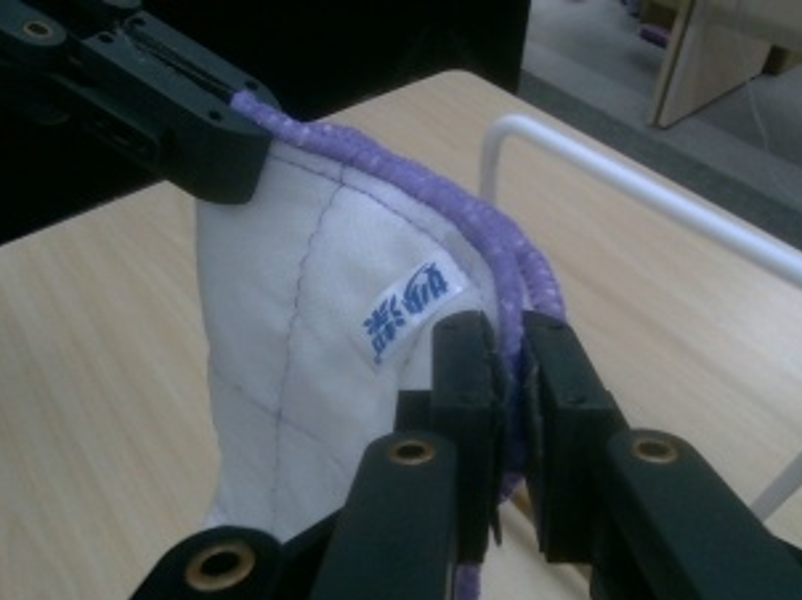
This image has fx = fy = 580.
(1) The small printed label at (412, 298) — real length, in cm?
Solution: I'd guess 2.4 centimeters.
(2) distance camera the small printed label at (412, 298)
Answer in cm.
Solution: 11.0 centimeters.
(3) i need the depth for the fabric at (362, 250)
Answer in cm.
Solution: Close to 11.7 centimeters.
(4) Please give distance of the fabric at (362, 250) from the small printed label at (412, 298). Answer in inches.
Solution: Roughly 0.6 inches.
